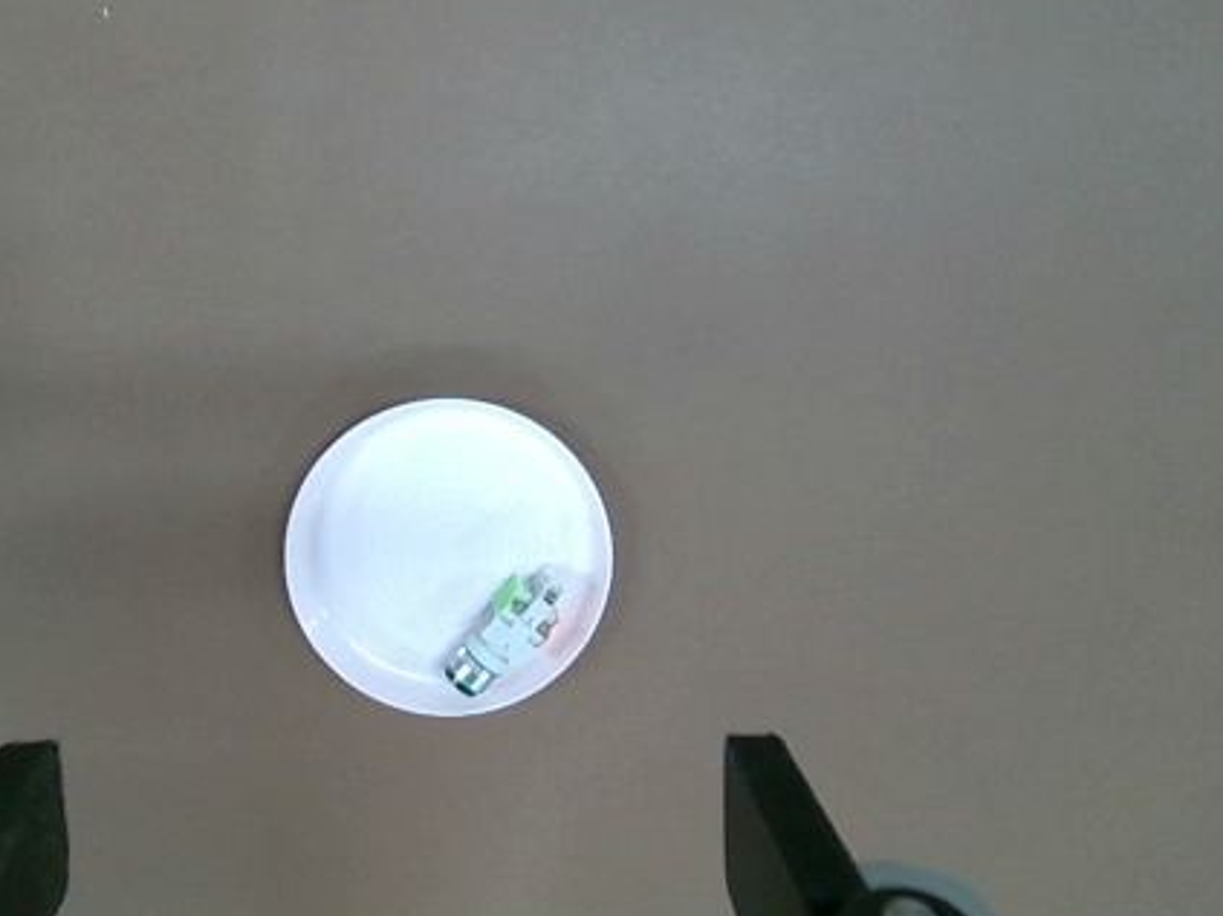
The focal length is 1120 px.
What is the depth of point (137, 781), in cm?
66.3
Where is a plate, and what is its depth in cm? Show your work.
Pixel: (440, 498)
Edges: (284, 557), (611, 557)
Size in pixels = 611 - 284 = 327 px
True size ≈ 18.4 cm
Depth = focal length × true size / size in pixels = 1120 × 18.4 / 327 = 63.0 cm
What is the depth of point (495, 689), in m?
0.636
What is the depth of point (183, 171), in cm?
62.1
